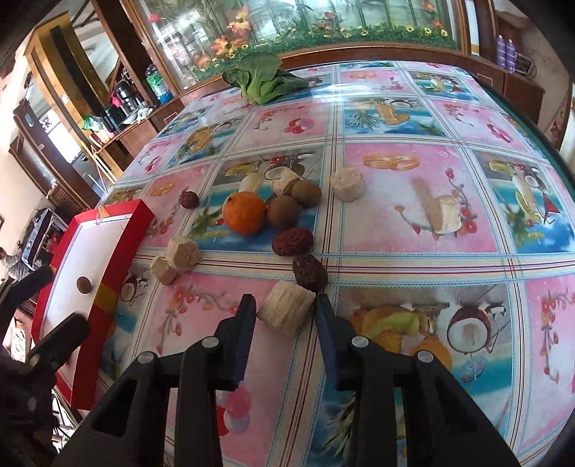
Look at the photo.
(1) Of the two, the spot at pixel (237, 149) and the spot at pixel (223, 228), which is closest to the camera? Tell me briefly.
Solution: The spot at pixel (223, 228), it seems.
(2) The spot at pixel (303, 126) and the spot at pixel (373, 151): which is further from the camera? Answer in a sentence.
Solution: The farther one is the spot at pixel (303, 126).
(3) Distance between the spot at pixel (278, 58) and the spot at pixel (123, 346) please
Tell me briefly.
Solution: roughly 46.0 cm
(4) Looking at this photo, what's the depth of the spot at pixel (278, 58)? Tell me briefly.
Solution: 28.7 cm or so.
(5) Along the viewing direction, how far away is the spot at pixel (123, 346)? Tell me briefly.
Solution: Around 14.7 cm.
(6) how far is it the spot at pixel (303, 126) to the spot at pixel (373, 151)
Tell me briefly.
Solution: Roughly 10.4 cm.
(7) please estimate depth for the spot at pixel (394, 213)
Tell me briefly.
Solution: Looks like 14.7 cm.
